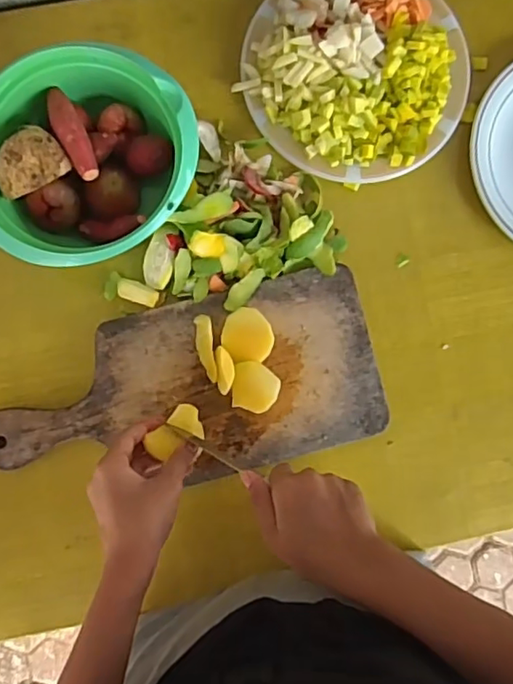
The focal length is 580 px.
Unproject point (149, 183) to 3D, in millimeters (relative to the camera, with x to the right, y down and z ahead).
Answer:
(-101, -152, 552)

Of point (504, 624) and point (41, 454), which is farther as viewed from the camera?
point (41, 454)

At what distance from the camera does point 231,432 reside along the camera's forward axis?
549mm

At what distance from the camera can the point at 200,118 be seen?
0.572 meters

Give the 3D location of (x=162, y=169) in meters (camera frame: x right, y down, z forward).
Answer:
(-0.086, -0.160, 0.535)

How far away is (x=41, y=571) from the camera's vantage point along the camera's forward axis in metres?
0.553

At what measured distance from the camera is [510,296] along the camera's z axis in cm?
57.7

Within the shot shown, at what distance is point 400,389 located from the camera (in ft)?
1.861

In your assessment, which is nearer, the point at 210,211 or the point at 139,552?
the point at 139,552

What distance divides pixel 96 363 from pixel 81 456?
96 millimetres

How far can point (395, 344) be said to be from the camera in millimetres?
573

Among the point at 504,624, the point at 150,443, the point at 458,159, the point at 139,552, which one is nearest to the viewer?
the point at 504,624

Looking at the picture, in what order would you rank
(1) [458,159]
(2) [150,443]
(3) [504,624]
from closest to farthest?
(3) [504,624] → (2) [150,443] → (1) [458,159]

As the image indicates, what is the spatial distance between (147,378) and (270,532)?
0.599ft

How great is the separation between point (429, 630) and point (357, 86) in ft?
1.525

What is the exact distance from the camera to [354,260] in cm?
58.0

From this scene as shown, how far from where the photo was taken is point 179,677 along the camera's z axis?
389 mm

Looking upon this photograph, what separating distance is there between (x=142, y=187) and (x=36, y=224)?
10.2cm

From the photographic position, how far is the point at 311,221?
21.29 inches

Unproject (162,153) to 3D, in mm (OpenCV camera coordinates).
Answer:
(-85, -173, 527)

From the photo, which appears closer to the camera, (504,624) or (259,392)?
(504,624)

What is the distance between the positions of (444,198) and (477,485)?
288 millimetres

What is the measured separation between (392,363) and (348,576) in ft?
0.726
